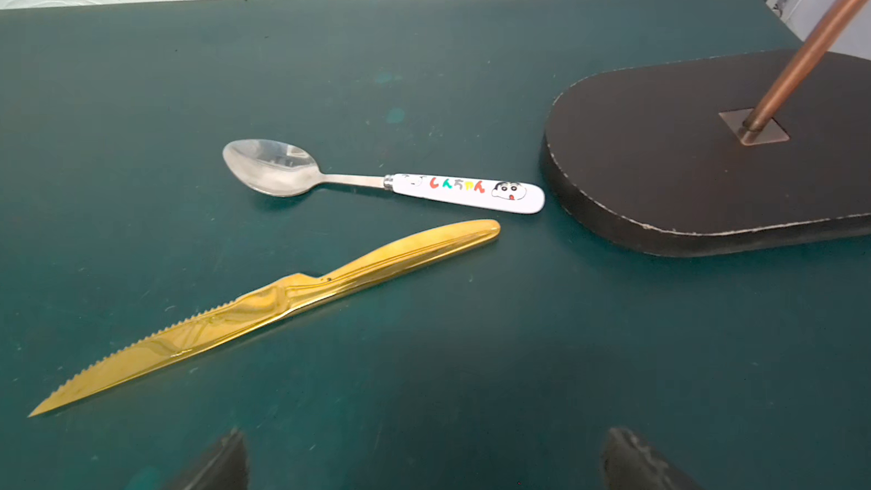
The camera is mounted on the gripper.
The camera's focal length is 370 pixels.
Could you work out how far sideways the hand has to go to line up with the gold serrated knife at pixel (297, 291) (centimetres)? 5.9 cm to the left
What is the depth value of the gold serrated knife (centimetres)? 19.2 cm
